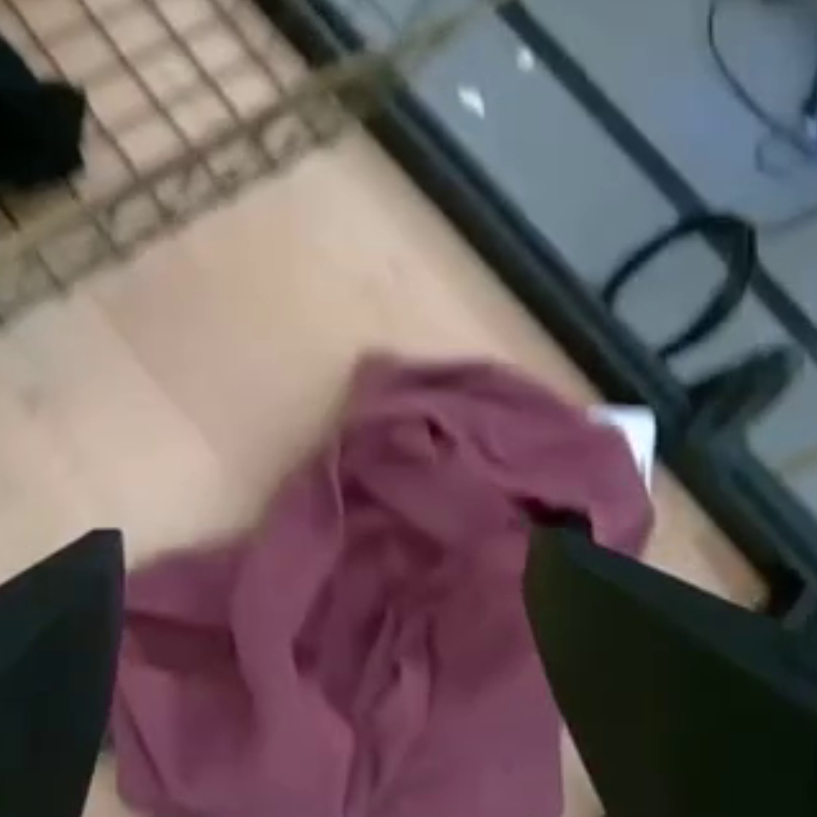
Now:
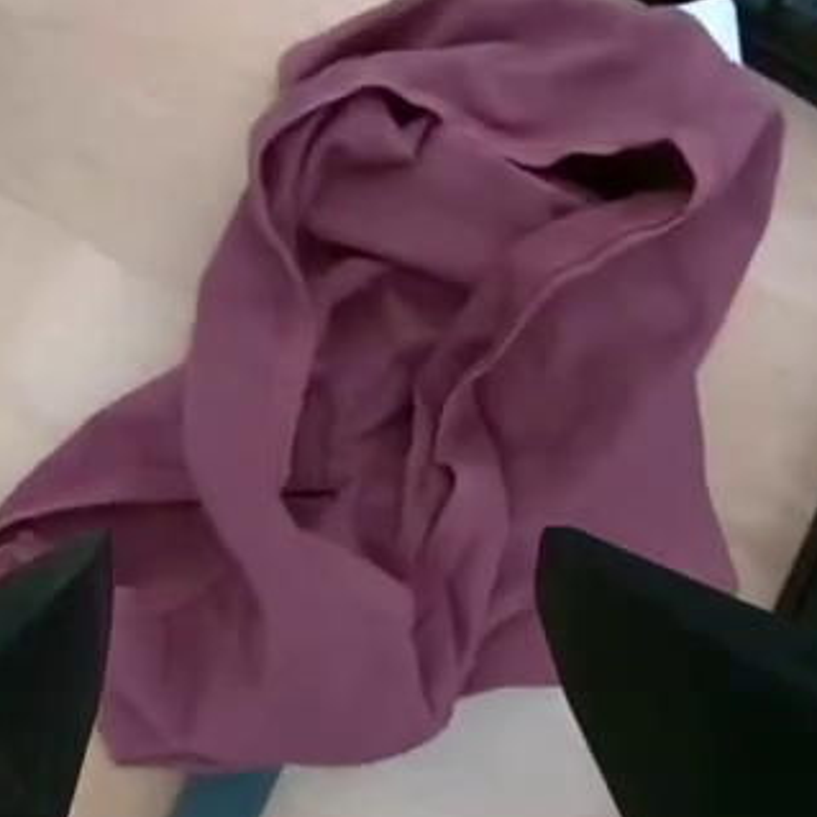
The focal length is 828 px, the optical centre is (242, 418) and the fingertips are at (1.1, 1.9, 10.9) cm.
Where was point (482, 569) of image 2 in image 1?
[401, 740]
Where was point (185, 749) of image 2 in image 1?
[179, 801]
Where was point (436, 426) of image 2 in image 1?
[397, 635]
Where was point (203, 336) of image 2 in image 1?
[268, 528]
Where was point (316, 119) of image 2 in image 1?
[386, 423]
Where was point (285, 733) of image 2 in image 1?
[246, 807]
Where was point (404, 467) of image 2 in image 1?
[368, 655]
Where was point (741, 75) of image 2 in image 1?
[642, 479]
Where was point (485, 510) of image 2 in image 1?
[414, 702]
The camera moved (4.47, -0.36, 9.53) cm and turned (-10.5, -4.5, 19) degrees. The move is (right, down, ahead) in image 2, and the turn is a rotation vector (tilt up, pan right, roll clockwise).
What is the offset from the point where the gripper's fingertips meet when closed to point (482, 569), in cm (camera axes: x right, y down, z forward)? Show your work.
Same point in image 1: (401, 740)
Lens distortion: small
Corrected for the turn = (401, 740) rotated by (10.5, 4.5, -19) degrees = (530, 506)
Disparity in y = 506 - 569 = -63 px
Pixels from centre = 506 - 418 = 88 px
Depth = (focal length × move down - pixels from centre × move ahead) / disparity = (828 × (-0.36) - 88 × 9.53) / (-63) = (-298.08 - 838.64) / (-63) = -1136.72 / (-63) = 18.0 cm
Right of the camera = (x - centre x) × depth / focal length = (482 - 242) × 18.0 / 828 = 5.2 cm
Down from the camera = (y - centre y) × depth / focal length = (569 - 418) × 18.0 / 828 = 3.3 cm
From the fingertips = (right, down, depth) - fingertips = (5.2, 3.3, 18.0) - (1.1, 1.9, 10.9) = (4.1, 1.4, 7.1) cm
Would closing now pinch that exact spot? no
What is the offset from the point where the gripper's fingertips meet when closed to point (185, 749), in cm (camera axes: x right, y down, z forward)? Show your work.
Same point in image 1: (179, 801)
Lens distortion: small
Corrected for the turn = (179, 801) rotated by (10.5, 4.5, -19) degrees = (341, 622)
Disparity in x = 341 - 185 = 156 px
Pixels from centre = 341 - 242 = 99 px
Depth = (focal length × move right - pixels from centre × move ahead) / disparity = (828 × 4.47 - 99 × 9.53) / 156 = (3701.16 - 943.47) / 156 = 2757.69 / 156 = 17.7 cm
Right of the camera = (x - centre x) × depth / focal length = (185 - 242) × 17.7 / 828 = -1.2 cm
Down from the camera = (y - centre y) × depth / focal length = (749 - 418) × 17.7 / 828 = 7.1 cm
From the fingertips = (right, down, depth) - fingertips = (-1.2, 7.1, 17.7) - (1.1, 1.9, 10.9) = (-2.3, 5.2, 6.8) cm
Would closing now pinch that exact spot? no
